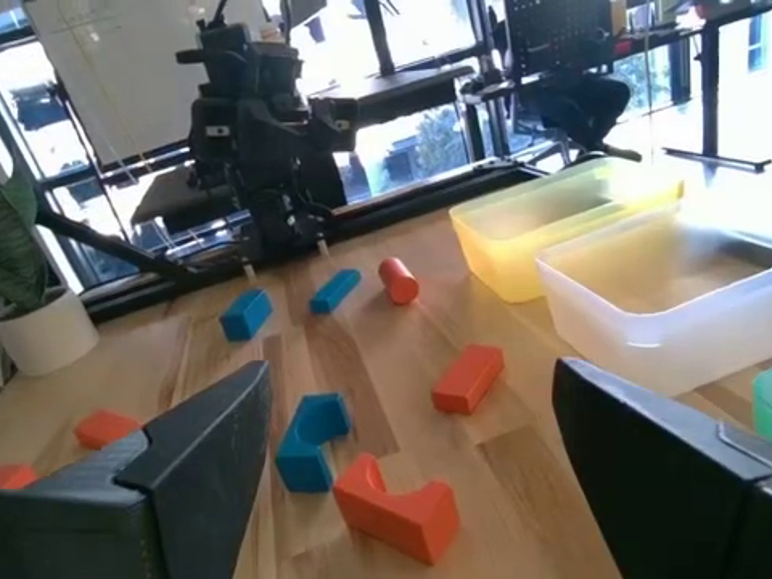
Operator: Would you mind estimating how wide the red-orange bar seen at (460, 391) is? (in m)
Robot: That'd be about 0.032 m.
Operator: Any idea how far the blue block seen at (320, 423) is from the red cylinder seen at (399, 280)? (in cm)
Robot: 19.9 cm
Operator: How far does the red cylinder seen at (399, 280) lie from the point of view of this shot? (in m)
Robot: About 0.521 m.
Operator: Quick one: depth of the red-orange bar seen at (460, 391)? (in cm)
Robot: It's roughly 35.6 cm from the lens.
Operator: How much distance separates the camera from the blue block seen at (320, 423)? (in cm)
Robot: I'd say 36.3 cm.
